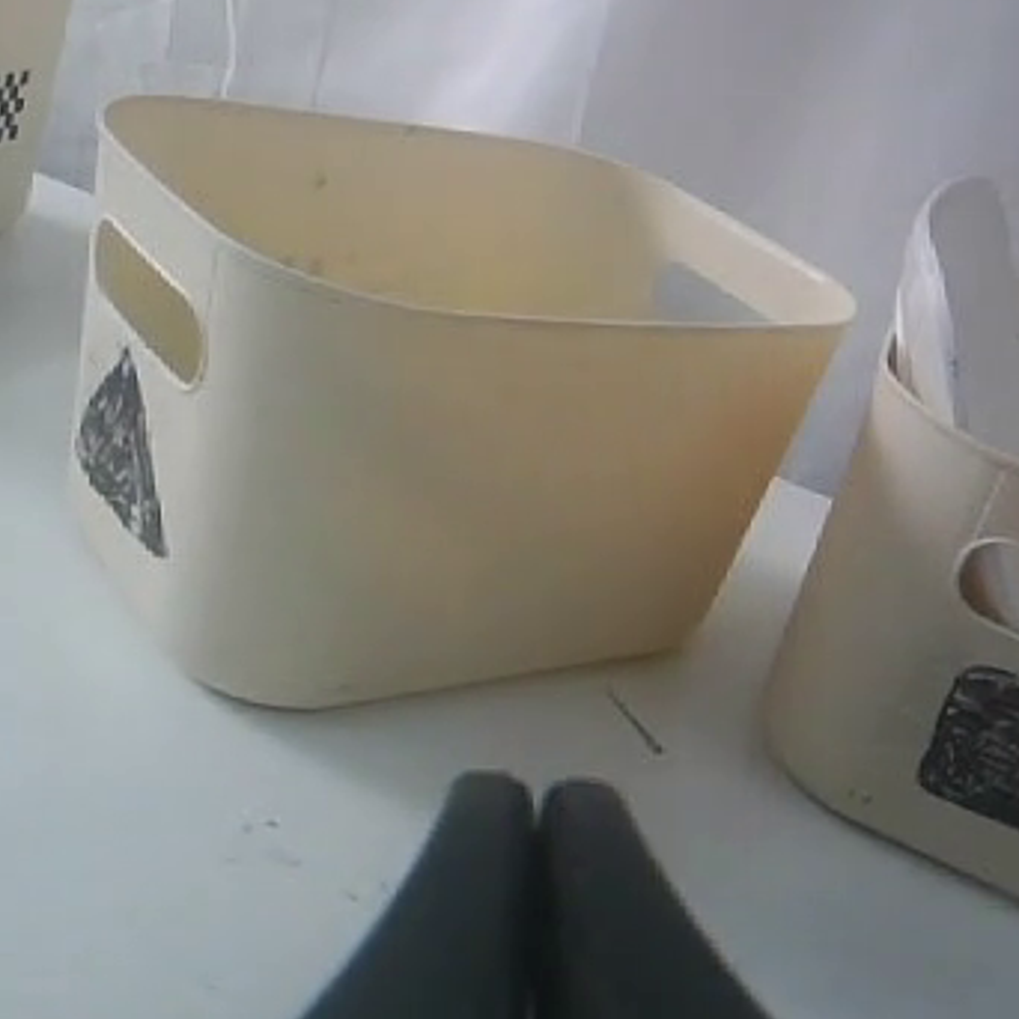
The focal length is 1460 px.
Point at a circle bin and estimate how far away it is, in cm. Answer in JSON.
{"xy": [412, 436], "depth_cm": 42.9}
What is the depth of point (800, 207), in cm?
78.2
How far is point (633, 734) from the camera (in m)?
0.510
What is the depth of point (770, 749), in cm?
52.8
